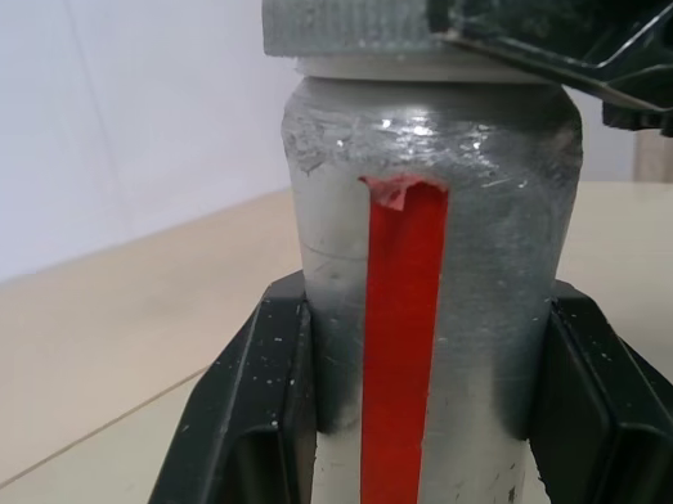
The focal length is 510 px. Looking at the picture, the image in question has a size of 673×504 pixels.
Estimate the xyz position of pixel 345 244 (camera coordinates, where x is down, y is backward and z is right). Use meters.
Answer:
(-0.001, -0.067, 0.001)

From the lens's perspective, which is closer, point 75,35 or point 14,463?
point 14,463

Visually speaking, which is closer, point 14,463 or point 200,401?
point 200,401

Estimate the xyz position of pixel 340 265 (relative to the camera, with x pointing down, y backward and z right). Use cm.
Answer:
(0.2, -6.8, 0.1)

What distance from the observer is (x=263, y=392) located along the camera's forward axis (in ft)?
0.21

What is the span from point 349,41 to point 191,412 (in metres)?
0.05

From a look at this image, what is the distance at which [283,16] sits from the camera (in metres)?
0.06

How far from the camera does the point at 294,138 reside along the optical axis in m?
0.07

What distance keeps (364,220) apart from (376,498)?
0.138 feet

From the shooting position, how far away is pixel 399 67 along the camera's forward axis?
0.186 feet

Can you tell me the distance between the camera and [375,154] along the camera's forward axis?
0.06 metres

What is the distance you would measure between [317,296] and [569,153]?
0.129 feet

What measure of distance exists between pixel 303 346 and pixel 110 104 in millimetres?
638

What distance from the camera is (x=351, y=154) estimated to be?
2.41 inches

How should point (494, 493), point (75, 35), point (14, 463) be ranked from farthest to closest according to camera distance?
point (75, 35) > point (14, 463) > point (494, 493)

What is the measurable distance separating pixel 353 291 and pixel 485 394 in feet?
0.08

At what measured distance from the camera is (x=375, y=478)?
73 millimetres

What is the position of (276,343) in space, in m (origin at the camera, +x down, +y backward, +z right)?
(0.013, -0.071, -0.008)

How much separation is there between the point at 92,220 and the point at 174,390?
1.284 feet

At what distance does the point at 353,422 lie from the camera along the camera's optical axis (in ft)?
0.26

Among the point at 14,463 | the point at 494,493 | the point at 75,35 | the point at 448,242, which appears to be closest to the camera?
the point at 448,242

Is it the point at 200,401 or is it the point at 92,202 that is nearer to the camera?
the point at 200,401

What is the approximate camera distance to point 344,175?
0.206ft
